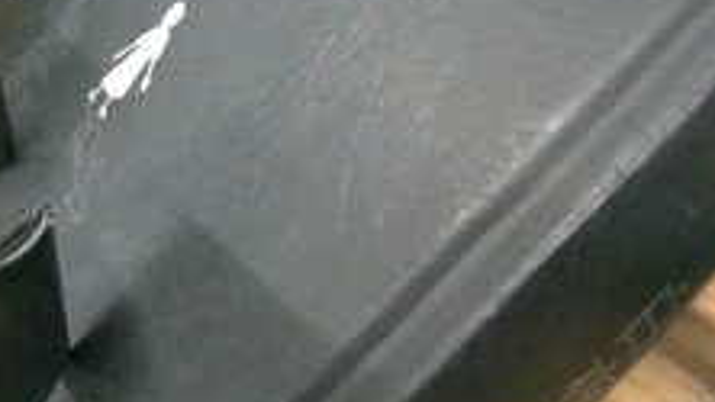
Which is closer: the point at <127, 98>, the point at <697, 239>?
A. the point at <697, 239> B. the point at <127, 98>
A
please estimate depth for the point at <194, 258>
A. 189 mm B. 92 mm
B
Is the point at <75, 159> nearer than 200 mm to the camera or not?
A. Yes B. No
A
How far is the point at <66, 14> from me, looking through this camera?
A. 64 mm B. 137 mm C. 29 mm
B
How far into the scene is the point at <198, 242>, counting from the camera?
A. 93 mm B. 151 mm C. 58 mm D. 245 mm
A
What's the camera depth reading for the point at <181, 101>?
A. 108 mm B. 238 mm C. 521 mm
A
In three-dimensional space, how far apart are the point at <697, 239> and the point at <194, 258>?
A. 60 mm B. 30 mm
A
